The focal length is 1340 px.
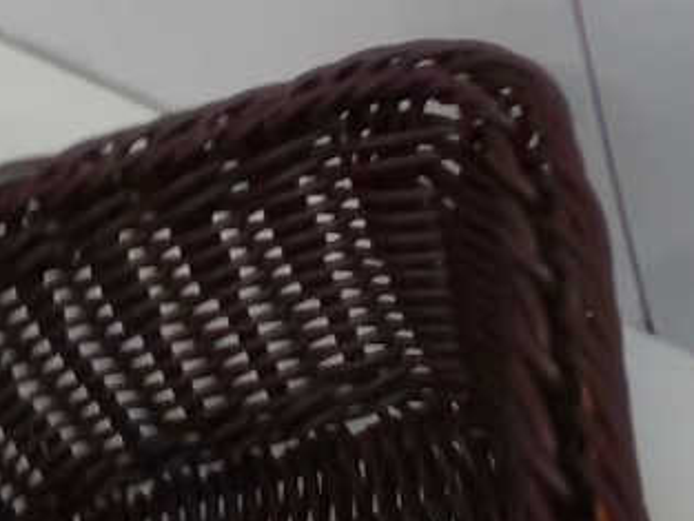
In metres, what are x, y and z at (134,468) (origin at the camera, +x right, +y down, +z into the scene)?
(-0.073, 0.072, 0.457)

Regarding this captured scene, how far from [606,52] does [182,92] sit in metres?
0.262

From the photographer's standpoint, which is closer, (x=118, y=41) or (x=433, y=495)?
(x=433, y=495)

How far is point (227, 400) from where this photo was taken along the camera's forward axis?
445 mm

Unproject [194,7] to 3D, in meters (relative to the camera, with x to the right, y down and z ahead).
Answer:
(-0.061, -0.102, 0.536)

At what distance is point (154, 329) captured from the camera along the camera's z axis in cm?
42.5

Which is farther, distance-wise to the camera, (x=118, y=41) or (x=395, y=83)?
(x=118, y=41)

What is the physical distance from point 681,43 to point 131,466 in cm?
22.7

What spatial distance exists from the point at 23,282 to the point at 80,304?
1.9 cm

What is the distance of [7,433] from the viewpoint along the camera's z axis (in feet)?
1.439

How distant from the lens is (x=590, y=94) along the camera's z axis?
1.315 feet

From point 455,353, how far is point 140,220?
109 mm

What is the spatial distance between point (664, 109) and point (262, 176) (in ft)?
0.376

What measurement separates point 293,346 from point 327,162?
0.072m

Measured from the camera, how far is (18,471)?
448 mm

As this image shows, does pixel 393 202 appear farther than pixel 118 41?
No

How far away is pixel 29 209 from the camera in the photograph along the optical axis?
15.62 inches

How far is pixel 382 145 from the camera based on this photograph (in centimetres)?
38.3

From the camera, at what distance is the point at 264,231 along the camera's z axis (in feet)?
1.335

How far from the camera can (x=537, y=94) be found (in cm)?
34.3

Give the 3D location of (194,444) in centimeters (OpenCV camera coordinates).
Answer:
(-5.2, 6.3, 45.3)
